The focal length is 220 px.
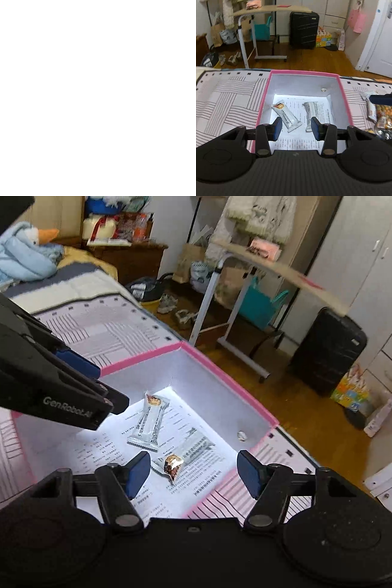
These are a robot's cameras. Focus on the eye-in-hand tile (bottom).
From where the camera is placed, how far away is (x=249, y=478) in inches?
4.29

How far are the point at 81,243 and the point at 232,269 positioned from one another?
36.81 inches

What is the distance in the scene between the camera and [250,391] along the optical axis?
1209 mm

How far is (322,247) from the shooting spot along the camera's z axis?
1.07 meters

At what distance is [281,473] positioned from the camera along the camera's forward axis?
0.288 ft

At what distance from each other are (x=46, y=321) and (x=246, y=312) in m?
1.15

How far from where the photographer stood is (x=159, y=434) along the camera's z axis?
1.219 feet

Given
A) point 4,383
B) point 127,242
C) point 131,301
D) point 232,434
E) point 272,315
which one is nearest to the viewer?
point 4,383

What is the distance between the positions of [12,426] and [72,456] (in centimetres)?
13.3

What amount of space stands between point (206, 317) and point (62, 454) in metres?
1.36

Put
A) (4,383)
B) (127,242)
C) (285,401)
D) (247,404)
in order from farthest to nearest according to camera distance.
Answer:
1. (285,401)
2. (127,242)
3. (247,404)
4. (4,383)

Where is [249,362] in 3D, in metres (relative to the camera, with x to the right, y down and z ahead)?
(0.312, -0.177, 1.299)

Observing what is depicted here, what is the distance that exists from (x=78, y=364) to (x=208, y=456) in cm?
26.2

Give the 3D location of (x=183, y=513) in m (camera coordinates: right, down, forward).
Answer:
(-0.018, 0.172, 0.286)

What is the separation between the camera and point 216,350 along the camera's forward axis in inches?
53.67

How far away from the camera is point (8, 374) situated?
66 mm

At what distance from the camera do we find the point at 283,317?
133.4 centimetres

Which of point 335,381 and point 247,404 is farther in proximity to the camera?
point 335,381

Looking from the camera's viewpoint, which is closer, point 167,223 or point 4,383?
point 4,383

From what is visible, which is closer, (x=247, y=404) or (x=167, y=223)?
(x=247, y=404)

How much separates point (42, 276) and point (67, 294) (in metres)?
0.21

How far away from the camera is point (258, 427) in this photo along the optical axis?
0.33 m

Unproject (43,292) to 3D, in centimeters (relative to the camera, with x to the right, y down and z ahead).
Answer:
(-53.6, -36.1, 60.2)
